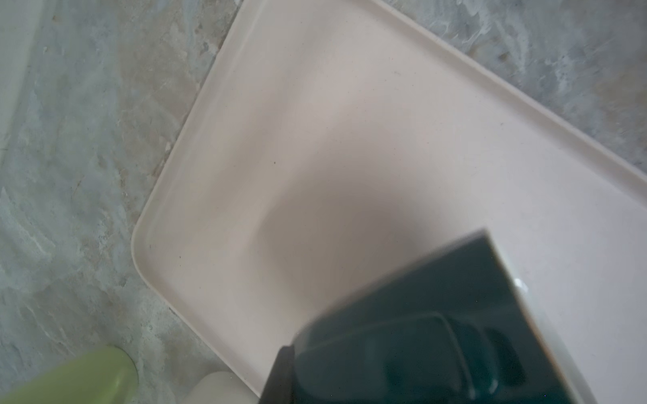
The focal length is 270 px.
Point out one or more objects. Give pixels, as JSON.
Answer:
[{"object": "teal mug", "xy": [450, 324]}]

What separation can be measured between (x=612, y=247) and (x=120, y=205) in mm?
364

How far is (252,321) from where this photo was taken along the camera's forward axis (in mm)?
222

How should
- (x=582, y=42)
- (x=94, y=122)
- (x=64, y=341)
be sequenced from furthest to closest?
1. (x=64, y=341)
2. (x=94, y=122)
3. (x=582, y=42)

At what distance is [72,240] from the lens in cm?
25.8

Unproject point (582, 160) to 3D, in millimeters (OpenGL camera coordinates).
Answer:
(146, 22, -165)

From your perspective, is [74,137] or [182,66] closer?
[182,66]

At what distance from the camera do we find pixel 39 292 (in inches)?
10.96

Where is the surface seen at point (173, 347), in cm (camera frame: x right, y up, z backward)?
(-14.3, -13.0, -24.7)

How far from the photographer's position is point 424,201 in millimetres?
184

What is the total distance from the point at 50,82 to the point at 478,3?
36.1 cm

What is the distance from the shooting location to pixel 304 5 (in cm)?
18.3

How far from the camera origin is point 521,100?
0.167m

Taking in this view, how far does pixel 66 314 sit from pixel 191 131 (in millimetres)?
250

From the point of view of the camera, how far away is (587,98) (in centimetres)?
16.2

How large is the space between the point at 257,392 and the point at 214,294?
0.279 feet

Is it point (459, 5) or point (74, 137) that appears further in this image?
point (74, 137)

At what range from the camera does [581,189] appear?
0.167m
